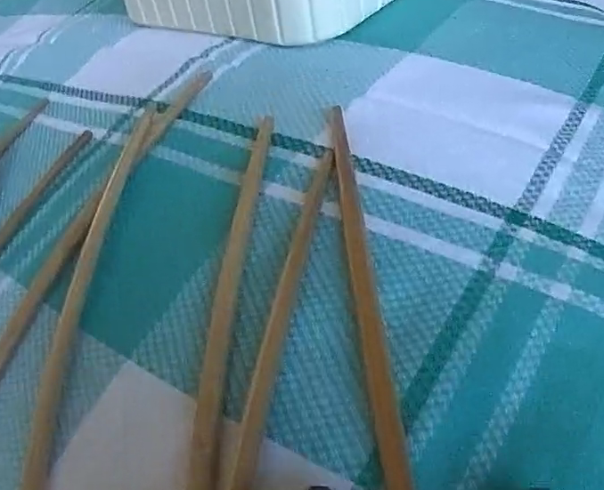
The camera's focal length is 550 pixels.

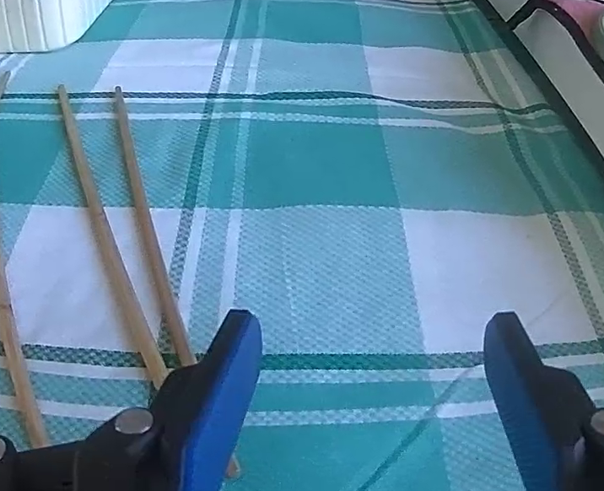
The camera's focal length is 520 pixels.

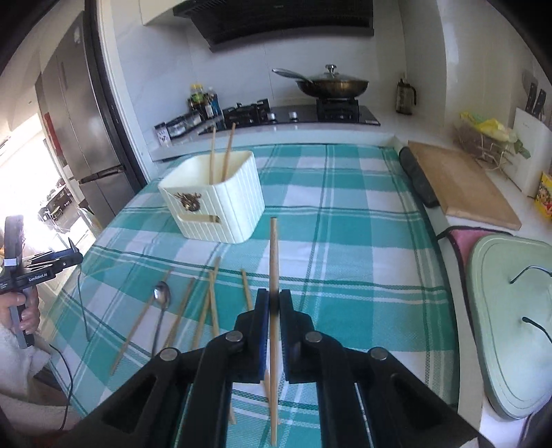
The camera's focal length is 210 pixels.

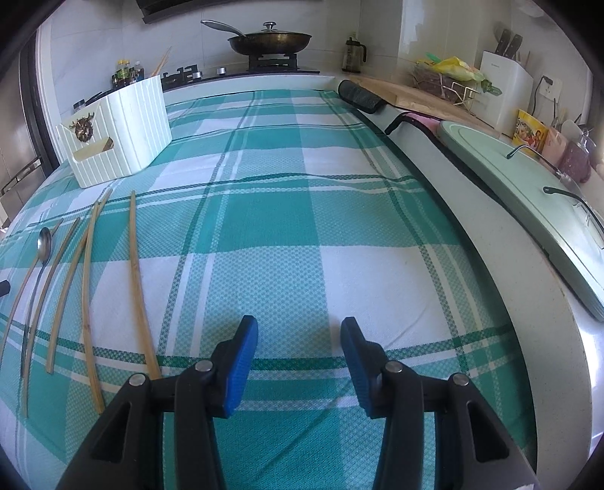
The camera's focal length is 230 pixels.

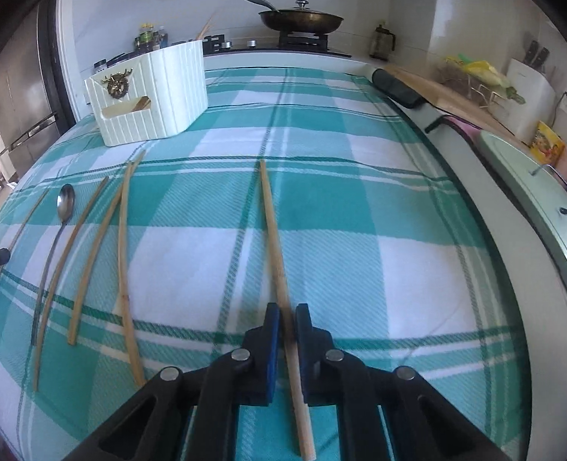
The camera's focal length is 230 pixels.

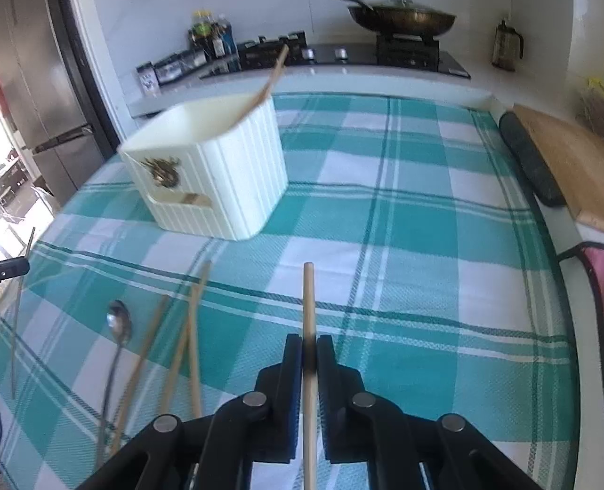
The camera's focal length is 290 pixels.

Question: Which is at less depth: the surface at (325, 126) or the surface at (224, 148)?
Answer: the surface at (224, 148)

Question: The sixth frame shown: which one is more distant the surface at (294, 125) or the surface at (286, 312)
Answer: the surface at (294, 125)

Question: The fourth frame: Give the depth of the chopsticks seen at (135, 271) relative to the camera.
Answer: around 142 mm

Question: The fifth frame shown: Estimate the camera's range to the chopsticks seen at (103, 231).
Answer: around 157 mm

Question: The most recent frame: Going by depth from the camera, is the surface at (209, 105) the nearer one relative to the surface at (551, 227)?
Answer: nope

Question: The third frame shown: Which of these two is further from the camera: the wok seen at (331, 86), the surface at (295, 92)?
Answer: the surface at (295, 92)

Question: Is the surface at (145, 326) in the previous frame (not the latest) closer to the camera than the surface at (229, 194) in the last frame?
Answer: yep

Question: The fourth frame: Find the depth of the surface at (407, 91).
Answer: around 309 mm

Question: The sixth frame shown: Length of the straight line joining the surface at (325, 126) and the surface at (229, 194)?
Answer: around 294 mm

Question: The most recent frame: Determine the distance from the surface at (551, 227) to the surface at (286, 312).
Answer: around 313 mm

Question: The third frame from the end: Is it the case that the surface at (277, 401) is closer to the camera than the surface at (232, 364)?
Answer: nope

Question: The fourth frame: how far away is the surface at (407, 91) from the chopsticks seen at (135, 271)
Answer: around 488 mm

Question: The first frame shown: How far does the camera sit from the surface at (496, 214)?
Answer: around 166 mm

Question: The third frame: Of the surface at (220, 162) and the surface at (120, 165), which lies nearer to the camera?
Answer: the surface at (220, 162)

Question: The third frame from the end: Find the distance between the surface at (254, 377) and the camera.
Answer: around 106 mm

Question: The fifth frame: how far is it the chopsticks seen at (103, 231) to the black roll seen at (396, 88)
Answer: around 488 mm

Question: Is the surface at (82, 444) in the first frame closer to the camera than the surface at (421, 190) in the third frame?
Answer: yep

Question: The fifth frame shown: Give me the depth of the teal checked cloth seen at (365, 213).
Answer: around 178 mm

